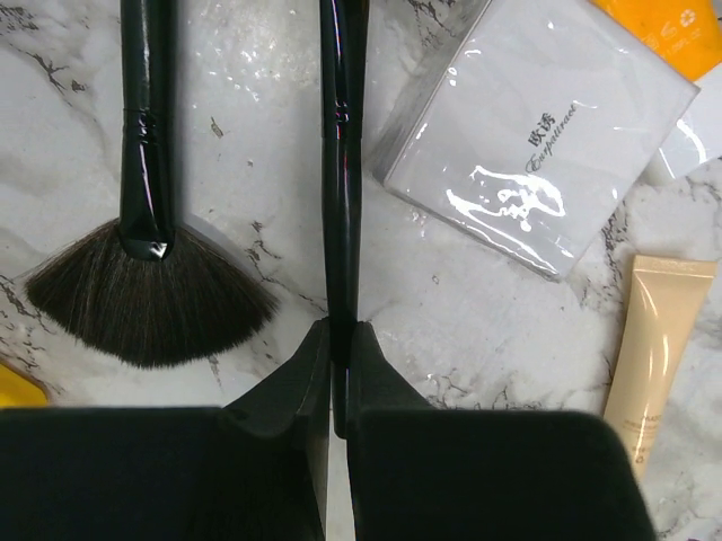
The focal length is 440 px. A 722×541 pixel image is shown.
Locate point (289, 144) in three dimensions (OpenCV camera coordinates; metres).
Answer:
(-0.024, -0.042, 0.143)

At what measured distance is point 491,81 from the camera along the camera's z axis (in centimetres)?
9.8

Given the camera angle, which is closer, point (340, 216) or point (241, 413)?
point (241, 413)

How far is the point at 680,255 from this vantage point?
171 mm

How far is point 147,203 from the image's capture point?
13.3cm

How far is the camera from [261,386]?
9.1 centimetres

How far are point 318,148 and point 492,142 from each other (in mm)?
62

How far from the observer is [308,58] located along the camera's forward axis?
0.443 ft

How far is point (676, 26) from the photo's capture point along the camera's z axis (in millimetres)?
125

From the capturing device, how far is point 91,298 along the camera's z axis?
0.463 ft

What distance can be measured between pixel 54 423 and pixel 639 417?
0.198 m

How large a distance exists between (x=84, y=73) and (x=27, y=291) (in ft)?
0.241

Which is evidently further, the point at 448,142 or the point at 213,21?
the point at 213,21

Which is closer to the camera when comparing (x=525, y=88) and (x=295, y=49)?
(x=525, y=88)

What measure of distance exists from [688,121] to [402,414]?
5.95 inches

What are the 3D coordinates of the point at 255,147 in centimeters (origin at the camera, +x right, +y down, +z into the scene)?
(-3.5, -4.1, 14.2)

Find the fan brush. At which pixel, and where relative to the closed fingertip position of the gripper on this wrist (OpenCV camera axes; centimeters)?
(147,283), offset (-6.2, -1.6, -0.9)

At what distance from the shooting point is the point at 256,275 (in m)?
0.155

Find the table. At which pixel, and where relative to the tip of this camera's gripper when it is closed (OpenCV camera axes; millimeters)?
(253, 203), offset (-30, -43, -2)

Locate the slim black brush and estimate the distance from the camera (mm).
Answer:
[341,170], 123 mm
